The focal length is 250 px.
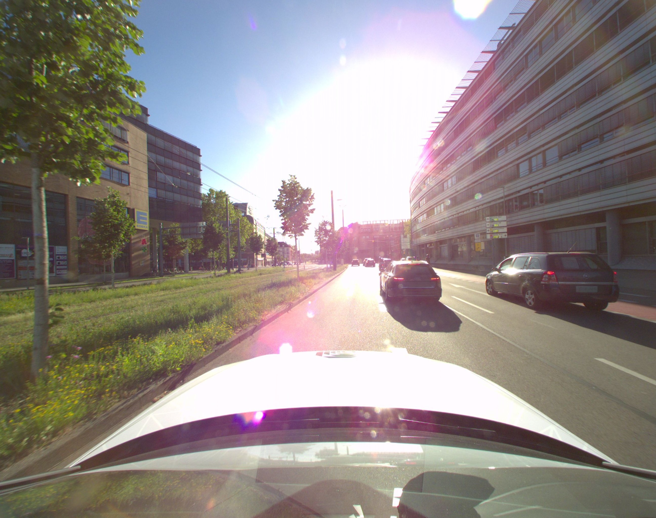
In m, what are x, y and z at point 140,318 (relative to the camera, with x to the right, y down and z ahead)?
(-4.79, 1.50, 6.12)

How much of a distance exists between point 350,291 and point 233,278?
656 inches

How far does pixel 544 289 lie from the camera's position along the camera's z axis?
6.57m

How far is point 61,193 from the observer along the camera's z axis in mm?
28566

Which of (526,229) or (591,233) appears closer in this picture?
(591,233)

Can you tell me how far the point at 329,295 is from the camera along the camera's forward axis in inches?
422

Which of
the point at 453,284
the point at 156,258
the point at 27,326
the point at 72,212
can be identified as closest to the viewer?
the point at 27,326

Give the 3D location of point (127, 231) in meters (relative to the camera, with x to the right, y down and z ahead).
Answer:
(-13.64, -1.69, 16.37)

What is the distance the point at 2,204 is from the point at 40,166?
39380 mm

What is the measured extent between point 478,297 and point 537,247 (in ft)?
66.1

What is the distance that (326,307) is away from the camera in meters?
7.85

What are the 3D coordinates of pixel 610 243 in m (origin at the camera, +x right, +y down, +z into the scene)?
(19.66, -0.95, 17.38)

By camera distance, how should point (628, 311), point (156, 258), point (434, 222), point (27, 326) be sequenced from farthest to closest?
point (156, 258) → point (434, 222) → point (27, 326) → point (628, 311)

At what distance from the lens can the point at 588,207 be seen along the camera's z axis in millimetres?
18271

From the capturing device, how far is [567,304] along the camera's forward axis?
255 inches

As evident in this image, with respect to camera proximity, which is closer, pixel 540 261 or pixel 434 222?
pixel 540 261

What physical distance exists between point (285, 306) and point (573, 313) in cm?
777

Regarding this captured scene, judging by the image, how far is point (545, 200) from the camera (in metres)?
21.9

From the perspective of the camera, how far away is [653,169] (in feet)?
47.8

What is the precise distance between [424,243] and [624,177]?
3726 centimetres

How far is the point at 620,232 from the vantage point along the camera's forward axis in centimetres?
1713

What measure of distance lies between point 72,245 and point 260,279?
2526 centimetres

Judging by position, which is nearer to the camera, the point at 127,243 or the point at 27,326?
the point at 27,326
